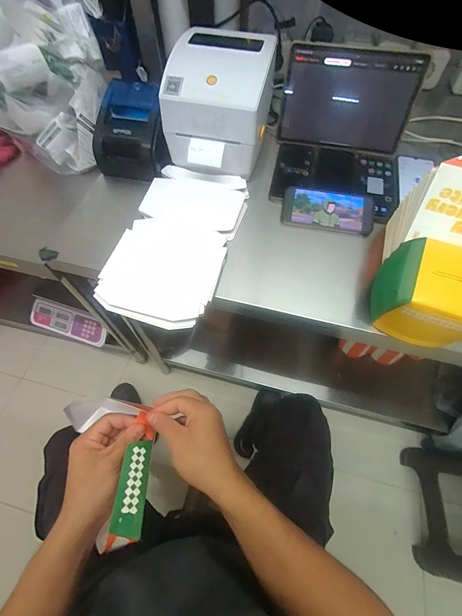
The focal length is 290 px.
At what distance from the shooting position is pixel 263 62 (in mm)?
468

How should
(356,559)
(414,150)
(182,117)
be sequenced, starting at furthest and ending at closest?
(356,559), (414,150), (182,117)

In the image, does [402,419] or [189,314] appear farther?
[402,419]

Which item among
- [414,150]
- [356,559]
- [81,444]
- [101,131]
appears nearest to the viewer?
[81,444]

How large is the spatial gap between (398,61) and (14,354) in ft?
5.38

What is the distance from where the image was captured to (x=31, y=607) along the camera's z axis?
0.29m

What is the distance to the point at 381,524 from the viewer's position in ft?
3.31

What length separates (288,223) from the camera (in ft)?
1.74

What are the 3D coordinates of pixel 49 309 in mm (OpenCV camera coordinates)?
(-677, 7, 1079)

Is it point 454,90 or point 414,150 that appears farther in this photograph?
point 454,90

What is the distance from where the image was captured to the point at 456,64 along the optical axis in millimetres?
729

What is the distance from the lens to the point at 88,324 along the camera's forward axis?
1063 mm

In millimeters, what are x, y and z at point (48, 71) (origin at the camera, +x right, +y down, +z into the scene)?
(-314, -406, 497)

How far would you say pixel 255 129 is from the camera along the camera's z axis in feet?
1.59

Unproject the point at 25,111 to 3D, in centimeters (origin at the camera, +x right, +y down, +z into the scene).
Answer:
(-37.1, -35.6, 52.3)

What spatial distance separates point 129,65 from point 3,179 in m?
0.39

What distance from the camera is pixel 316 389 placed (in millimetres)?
1032

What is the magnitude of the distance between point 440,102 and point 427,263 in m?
0.71

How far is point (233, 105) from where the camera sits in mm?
460

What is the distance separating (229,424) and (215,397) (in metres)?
0.12

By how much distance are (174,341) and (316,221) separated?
0.73 meters

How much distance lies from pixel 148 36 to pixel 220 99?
31.0 centimetres
